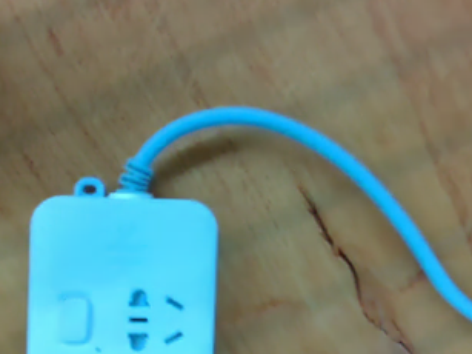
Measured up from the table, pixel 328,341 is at 0 mm.
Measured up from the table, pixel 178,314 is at 29 mm.
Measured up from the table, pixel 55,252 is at 29 mm.
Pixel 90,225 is 29 mm above the table.
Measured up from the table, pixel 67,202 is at 29 mm.
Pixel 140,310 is 29 mm above the table.
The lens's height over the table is 307 mm.
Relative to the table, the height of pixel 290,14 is 0 mm.
